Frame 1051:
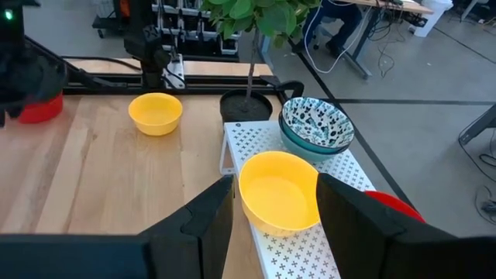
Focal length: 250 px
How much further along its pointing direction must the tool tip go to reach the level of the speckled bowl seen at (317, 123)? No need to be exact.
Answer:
About 13 in along the axis.
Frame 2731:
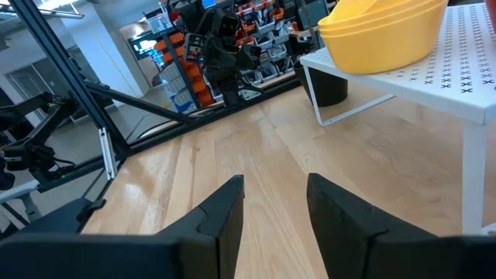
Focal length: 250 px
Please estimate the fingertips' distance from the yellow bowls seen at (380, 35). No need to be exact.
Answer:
Something like 8 in.
